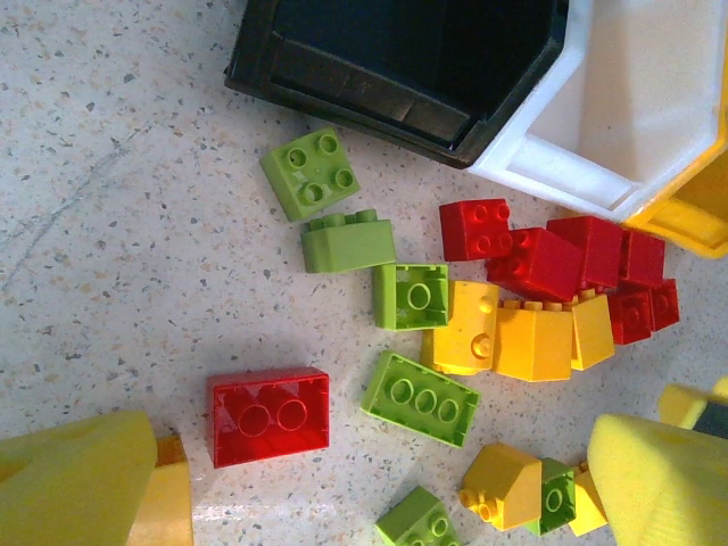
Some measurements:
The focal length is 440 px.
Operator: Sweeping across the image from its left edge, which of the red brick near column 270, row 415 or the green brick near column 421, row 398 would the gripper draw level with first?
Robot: The red brick.
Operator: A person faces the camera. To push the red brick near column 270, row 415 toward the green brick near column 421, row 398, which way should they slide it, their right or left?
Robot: Left.
